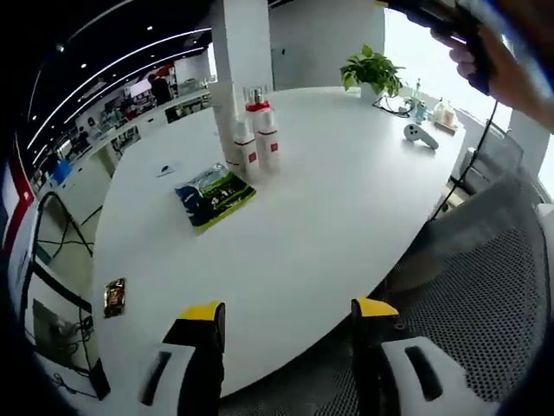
Is the flat green packet near 214,194 farther from the camera than the white table near 330,217, or is it the other way around? Use a full sentence.
Answer: Seen from the camera, of the flat green packet near 214,194 and the white table near 330,217 the further one is the flat green packet.
Find which of point 238,242 and point 282,185 lies farther from the camera. Use a full sentence.
Answer: Depth comparison of point 238,242 and point 282,185: the farther is point 282,185.
how far between the white table near 330,217 and the flat green packet near 214,194
Use a full sentence.
Answer: From the white table near 330,217 to the flat green packet near 214,194 it is 199 mm.
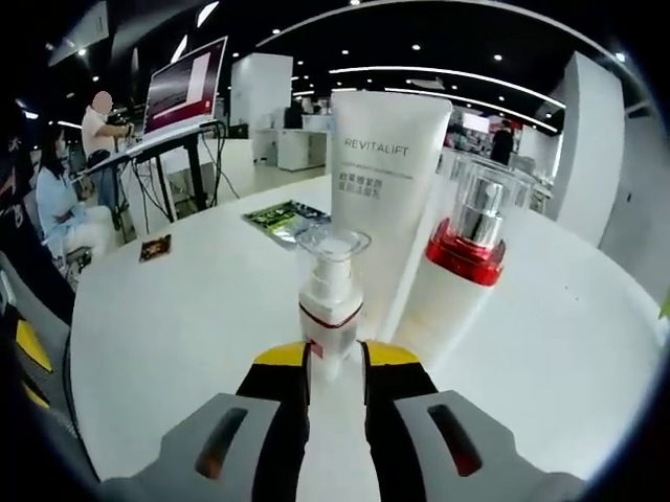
Is the tall white tube marked REVITALIFT near 386,167 farther from the camera than point 250,224, or is it the other way around? Use a full sentence.
Answer: Seen from the camera, of the tall white tube marked REVITALIFT near 386,167 and point 250,224 the further one is point 250,224.
Find which of point 249,235 and the small white pump bottle near 331,303 lies farther from the camera. Use a full sentence.
Answer: Depth comparison of point 249,235 and the small white pump bottle near 331,303: the farther is point 249,235.
how far between point 465,287 and the small white pump bottle near 331,303
Use a full sentence.
Answer: From point 465,287 to the small white pump bottle near 331,303 it is 61 mm.
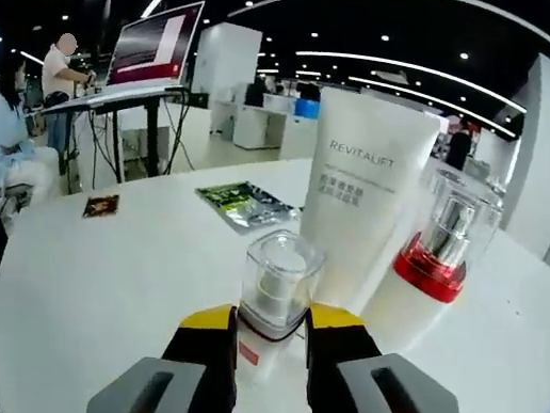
Is point 163,375 farther from the camera than the white Revitalift tube near 366,190, or is it the other way around? Use a full sentence.
Answer: Seen from the camera, of point 163,375 and the white Revitalift tube near 366,190 the further one is the white Revitalift tube near 366,190.
Find which of point 342,78 and point 417,263 lies farther from the camera. Use a full sentence.
Answer: Depth comparison of point 342,78 and point 417,263: the farther is point 342,78.
how far between the white Revitalift tube near 366,190 and the red-collared bottle near 440,249
Use a full sentence.
Answer: From the white Revitalift tube near 366,190 to the red-collared bottle near 440,249 it is 45 mm.
